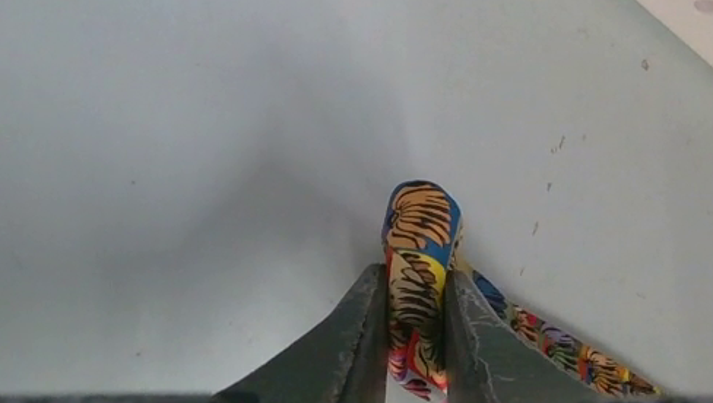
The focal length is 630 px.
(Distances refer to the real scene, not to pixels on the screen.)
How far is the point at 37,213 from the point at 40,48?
0.034m

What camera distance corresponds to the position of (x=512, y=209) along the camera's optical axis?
193 millimetres

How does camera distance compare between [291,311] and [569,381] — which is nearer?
[569,381]

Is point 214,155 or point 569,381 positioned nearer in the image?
point 569,381

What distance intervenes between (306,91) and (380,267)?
51 millimetres

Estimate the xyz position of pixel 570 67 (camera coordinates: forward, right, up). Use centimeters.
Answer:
(21.0, 7.4, 4.6)

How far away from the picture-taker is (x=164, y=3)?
0.490ft

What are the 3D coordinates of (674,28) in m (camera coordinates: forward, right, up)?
(0.228, 0.121, 0.066)

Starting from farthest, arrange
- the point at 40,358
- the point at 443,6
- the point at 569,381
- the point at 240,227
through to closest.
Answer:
the point at 443,6 → the point at 240,227 → the point at 40,358 → the point at 569,381

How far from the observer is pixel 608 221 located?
0.700ft

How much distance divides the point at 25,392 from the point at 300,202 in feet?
0.232

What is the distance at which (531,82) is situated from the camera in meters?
0.201

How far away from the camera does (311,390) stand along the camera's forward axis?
0.079 meters

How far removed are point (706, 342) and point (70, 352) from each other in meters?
0.223

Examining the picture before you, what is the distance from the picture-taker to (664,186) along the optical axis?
0.752 ft

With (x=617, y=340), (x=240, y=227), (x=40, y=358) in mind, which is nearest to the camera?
(x=40, y=358)

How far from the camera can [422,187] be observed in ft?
0.522

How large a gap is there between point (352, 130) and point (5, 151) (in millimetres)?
79

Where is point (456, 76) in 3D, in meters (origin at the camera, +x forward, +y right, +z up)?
(0.187, 0.030, 0.038)

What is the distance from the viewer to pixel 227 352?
0.150 metres

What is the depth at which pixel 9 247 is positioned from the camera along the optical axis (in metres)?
0.132

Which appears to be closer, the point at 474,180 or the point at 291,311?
the point at 291,311

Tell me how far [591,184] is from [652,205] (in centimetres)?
3.4
